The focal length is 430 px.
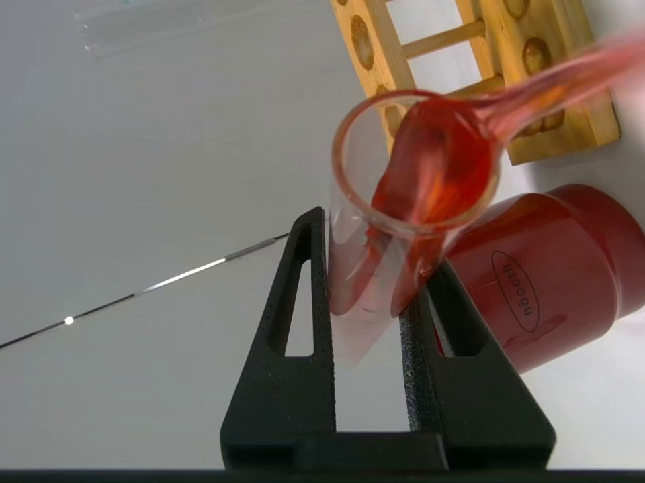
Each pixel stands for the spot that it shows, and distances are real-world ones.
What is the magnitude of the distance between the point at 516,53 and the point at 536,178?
7.9 cm

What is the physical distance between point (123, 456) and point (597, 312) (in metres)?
0.39

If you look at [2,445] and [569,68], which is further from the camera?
[2,445]

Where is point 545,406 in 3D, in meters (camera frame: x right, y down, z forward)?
(0.187, 0.138, 0.362)

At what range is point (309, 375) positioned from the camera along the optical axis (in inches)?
3.11

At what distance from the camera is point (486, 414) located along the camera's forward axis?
0.230 ft

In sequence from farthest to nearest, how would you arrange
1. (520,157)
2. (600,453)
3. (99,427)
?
(99,427) > (600,453) > (520,157)

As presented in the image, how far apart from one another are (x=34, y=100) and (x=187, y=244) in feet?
0.56

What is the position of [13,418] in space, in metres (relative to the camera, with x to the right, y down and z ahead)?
(-0.268, 0.153, 0.372)

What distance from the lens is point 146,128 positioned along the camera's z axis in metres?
0.37

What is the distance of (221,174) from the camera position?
14.93 inches

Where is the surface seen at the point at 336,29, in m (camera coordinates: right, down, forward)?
(0.012, -0.189, 0.383)

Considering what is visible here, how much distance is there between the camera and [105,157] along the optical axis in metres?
0.37

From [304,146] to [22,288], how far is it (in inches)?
10.67

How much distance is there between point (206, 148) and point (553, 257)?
290 mm

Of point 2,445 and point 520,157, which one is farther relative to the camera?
point 2,445

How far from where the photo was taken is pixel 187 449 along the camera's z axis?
15.44 inches

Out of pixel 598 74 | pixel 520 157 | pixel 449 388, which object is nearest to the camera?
pixel 449 388

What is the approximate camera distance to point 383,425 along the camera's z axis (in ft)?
1.36

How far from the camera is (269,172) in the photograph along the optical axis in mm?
384

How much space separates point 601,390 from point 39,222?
1.453 feet

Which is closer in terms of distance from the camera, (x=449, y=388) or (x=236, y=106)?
(x=449, y=388)

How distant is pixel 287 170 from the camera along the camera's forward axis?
1.267 ft
